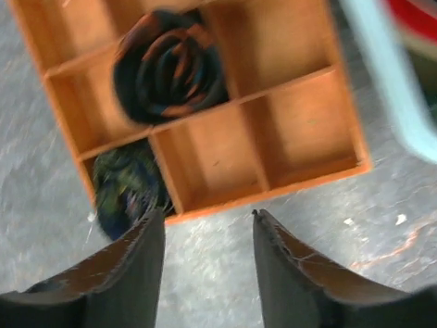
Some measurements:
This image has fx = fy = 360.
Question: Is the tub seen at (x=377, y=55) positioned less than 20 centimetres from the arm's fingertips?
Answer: yes

